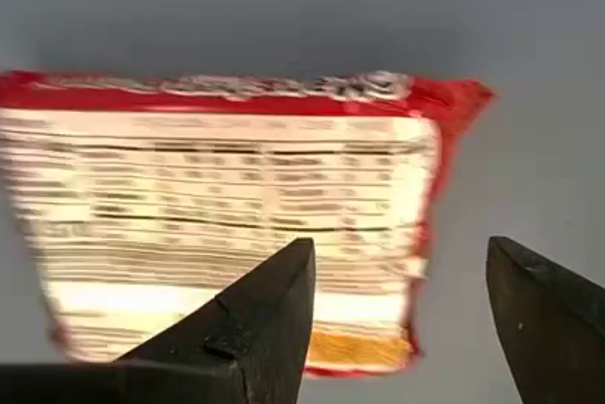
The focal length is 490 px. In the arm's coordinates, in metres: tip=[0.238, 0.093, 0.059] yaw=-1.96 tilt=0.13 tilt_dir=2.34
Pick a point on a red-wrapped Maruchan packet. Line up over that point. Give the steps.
Red-wrapped Maruchan packet: pixel (215, 206)
Where the gripper would land: (408, 196)
Error right in the picture ≈ -0.053 m
Error up in the picture ≈ -0.001 m
Picture right, in the arm's axes = (cos(yaw), sin(yaw)) = (cos(-1.96), sin(-1.96)) = (-0.379, -0.925)
Picture up, in the arm's axes = (-sin(yaw), cos(yaw)) = (0.925, -0.379)
Move = error right × picture right + error up × picture up = -0.053 × (-0.379, -0.925) + (-0.001) × (0.925, -0.379) = (0.019, 0.049) m
Goal = tip + move = (0.238, 0.093) + (0.019, 0.049) = (0.257, 0.142) m
Length of the move = √(0.019² + 0.049²) = 0.053 m
Already lined up (within 0.02 m)? 0.053 ≥ 0.02, so no
